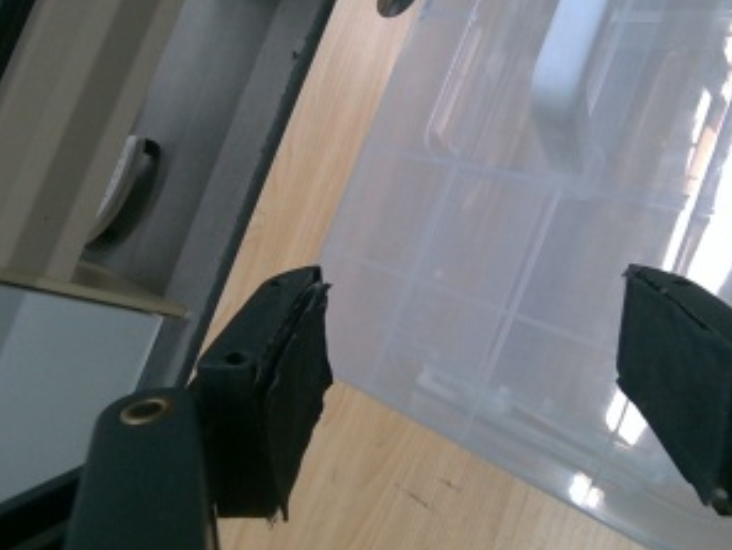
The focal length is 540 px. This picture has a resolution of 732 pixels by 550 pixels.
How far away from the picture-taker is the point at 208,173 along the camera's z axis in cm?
170.5

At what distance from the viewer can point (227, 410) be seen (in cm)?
7.4

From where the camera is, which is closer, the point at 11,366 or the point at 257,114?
the point at 11,366

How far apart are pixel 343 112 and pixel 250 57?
4.495 ft

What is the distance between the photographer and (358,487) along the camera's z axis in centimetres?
39.9

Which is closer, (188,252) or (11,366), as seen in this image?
(11,366)

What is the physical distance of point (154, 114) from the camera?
6.554 ft

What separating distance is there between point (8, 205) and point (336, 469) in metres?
1.166

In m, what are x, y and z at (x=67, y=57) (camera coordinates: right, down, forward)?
(-0.661, -0.485, 1.258)

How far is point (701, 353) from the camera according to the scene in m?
0.076

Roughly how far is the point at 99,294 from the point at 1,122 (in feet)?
1.435

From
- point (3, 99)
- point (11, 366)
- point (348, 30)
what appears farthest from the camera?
point (11, 366)

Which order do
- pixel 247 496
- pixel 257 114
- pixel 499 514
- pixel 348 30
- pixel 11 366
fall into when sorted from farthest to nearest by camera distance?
pixel 257 114
pixel 11 366
pixel 348 30
pixel 499 514
pixel 247 496

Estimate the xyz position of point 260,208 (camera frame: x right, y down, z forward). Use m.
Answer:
(-0.105, -0.067, 0.551)

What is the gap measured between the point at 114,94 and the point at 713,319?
1487 millimetres

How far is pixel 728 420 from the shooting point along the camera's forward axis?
0.228 feet

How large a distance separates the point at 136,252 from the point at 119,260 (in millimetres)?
100

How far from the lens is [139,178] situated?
1939mm

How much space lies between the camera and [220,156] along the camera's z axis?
5.533 ft

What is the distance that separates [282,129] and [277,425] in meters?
1.535

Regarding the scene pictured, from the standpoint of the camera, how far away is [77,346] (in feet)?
4.568

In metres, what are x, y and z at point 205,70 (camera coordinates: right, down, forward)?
(-0.536, -0.694, 1.866)
